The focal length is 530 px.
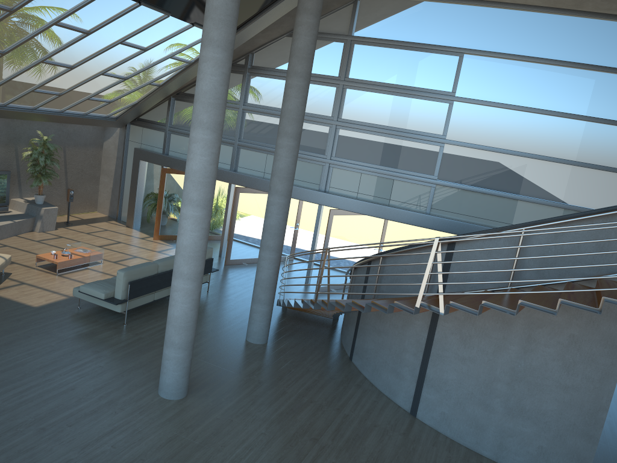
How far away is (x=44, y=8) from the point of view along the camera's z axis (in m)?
8.33

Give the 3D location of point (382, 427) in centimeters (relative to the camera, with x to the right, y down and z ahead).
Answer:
(98, 260, 708)

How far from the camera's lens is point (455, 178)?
37.5ft

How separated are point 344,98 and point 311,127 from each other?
1037 millimetres

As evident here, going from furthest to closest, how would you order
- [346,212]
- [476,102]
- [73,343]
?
[346,212]
[476,102]
[73,343]

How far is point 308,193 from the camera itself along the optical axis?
12335mm

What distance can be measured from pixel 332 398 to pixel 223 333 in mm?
2475

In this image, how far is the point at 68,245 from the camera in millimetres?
11520

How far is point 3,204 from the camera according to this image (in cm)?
1307

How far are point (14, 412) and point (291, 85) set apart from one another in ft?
18.7

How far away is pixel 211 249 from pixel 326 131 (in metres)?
3.83

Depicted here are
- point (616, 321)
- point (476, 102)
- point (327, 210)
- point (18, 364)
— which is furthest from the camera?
point (327, 210)

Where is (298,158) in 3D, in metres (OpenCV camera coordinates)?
(-0.24, -1.73, 12.64)

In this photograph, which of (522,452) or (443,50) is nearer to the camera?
(522,452)

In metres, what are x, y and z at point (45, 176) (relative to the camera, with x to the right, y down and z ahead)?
(-7.14, -1.50, 14.50)

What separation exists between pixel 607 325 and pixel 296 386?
4136 mm

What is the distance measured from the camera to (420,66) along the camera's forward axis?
11.3m

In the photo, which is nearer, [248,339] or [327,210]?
[248,339]

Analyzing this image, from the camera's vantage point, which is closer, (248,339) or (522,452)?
(522,452)

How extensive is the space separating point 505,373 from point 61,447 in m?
5.16

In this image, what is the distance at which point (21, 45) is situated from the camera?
9.27 m

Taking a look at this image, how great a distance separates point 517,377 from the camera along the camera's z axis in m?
6.51

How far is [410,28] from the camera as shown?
37.2 ft
